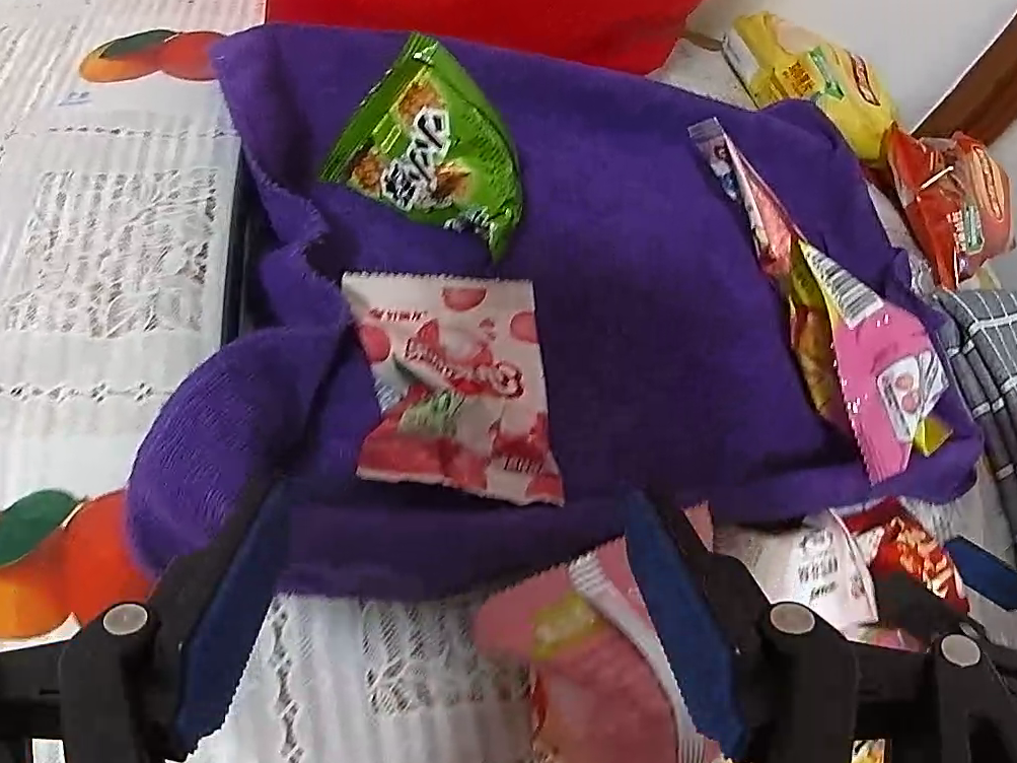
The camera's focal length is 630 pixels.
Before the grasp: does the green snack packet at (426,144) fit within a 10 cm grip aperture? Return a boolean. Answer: true
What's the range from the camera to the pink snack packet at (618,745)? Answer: 12.5 cm
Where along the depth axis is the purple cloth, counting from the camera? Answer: 23.3 cm
